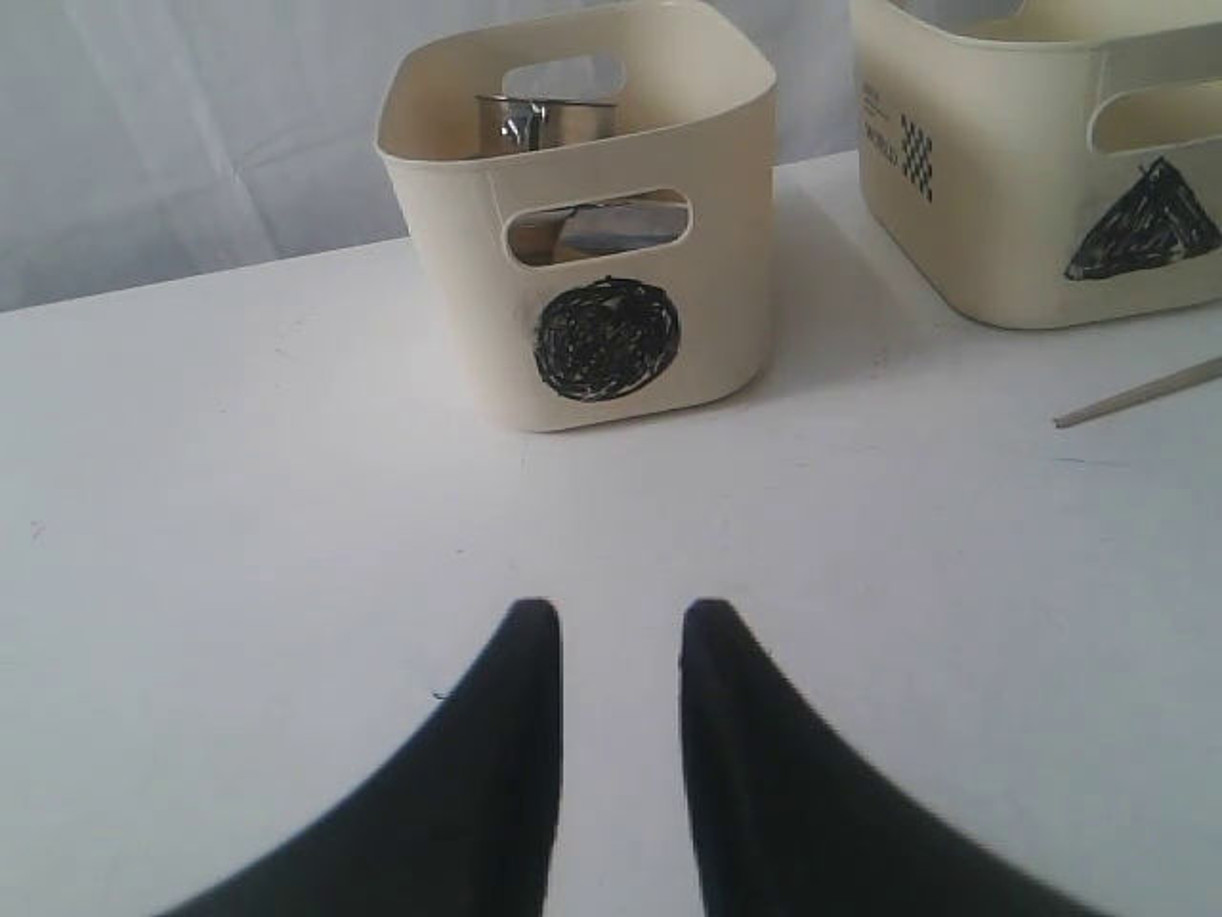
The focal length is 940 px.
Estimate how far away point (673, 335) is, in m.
0.46
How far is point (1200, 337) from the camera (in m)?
0.48
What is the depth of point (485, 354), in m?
0.47
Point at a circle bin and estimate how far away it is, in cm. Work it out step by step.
Pixel: (728, 228)
Edges: (416, 251), (772, 181)
Size in the image = sqrt((772 - 416)**2 + (251 - 181)**2) = 363 px
Real size ~ 17.3 cm
Distance = focal length * real size / size in the image = 940 * 17.3 / 363 = 44.8 cm
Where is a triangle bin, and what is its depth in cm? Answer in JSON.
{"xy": [993, 193], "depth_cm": 47.1}
